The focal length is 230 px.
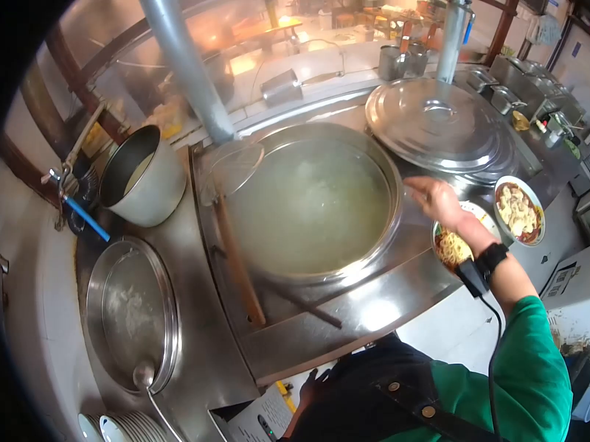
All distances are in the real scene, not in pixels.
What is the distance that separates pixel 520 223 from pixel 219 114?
940 millimetres

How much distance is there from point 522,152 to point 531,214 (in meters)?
0.420

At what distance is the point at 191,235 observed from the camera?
1.976 feet

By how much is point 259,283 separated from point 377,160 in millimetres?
510

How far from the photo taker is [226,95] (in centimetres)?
87.4

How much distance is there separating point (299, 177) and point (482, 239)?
61.4 cm

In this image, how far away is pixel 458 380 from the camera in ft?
0.558

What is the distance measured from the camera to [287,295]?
0.544m

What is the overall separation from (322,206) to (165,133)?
2.499 ft

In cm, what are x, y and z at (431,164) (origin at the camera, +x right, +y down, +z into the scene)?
(37.0, -16.1, 53.0)

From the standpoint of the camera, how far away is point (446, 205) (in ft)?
1.046

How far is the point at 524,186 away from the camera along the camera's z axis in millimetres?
426

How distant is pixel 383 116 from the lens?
649 mm

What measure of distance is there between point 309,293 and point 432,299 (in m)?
0.316

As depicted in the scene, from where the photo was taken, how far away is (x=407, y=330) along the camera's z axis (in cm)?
110.8

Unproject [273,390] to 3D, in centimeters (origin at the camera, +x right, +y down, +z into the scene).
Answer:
(-14.9, 86.0, 92.7)

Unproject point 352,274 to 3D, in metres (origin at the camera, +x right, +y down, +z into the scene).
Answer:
(0.143, 0.135, 0.544)

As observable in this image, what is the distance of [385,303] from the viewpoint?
464 millimetres
